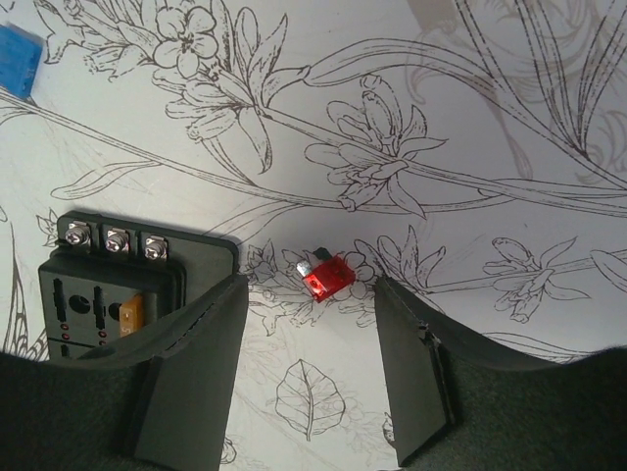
Input: What is the remaining forward travel for the fingers to reach the blue fuse located at (x=21, y=53)? Round it.
Output: Approximately 5 cm
Input: sideways move needed to align with the red blade fuse located at (x=331, y=275)? Round it.
Output: 1 cm right
Input: How far is the blue fuse located at (x=21, y=53) laterally from where the fingertips are? Round it.
Output: 9 cm left
